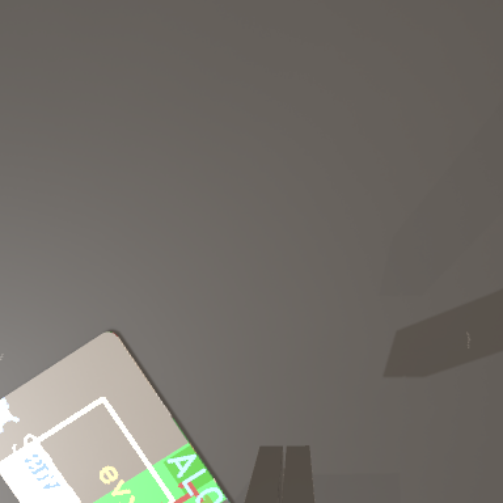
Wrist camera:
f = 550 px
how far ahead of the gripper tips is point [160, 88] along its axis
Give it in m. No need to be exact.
Point [160, 88]: 0.05 meters.

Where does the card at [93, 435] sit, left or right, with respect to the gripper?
left

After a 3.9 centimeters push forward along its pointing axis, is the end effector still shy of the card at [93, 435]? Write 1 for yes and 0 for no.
0

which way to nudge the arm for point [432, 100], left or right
Right, judging by the image.

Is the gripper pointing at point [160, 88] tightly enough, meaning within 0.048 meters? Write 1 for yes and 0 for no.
0

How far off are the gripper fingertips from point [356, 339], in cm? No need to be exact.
Approximately 4 centimeters.

